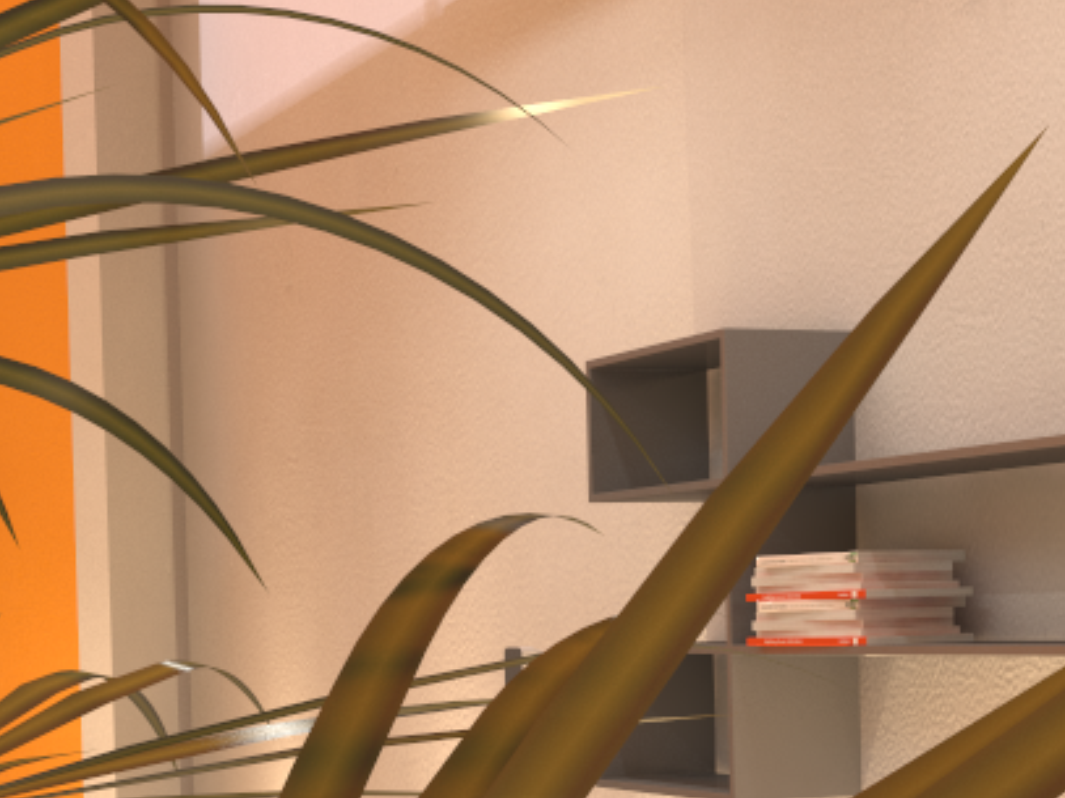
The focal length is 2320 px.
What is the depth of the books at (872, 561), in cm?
368.4
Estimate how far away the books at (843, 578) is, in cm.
369.0
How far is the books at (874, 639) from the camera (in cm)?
368.2
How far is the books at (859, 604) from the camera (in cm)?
368.6
